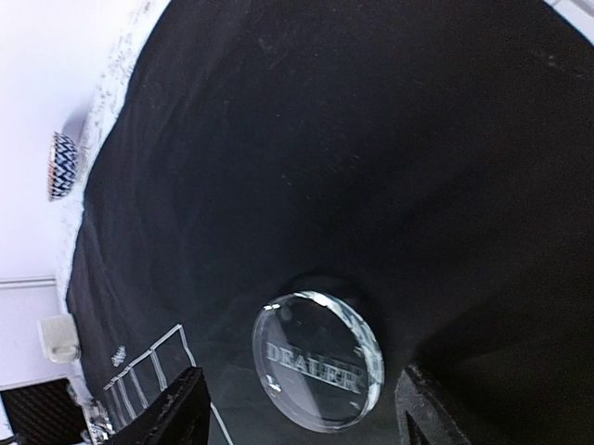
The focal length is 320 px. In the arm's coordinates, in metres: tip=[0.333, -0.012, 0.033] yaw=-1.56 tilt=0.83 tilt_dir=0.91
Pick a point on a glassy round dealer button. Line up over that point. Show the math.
Glassy round dealer button: at (318, 359)
Spot straight below the gripper: (338, 362)
Gap right in the picture ≈ -0.010 m
Gap up in the picture ≈ -0.001 m
Picture right, in the arm's axes = (cos(yaw), sin(yaw)) = (cos(-1.56), sin(-1.56)) = (0.011, -1.000)
Picture up, in the arm's axes = (-sin(yaw), cos(yaw)) = (1.000, 0.011)
Move = gap right · picture right + gap up · picture up = -0.010 · (0.011, -1.000) + (-0.001) · (1.000, 0.011) = (-0.001, 0.010) m
Target = tip + move = (0.333, -0.012) + (-0.001, 0.010) = (0.332, -0.002) m
Length of the move = √((-0.001)² + 0.010²) = 0.010 m
Lined up before the move (within 0.02 m)? 0.010 < 0.02, so yes
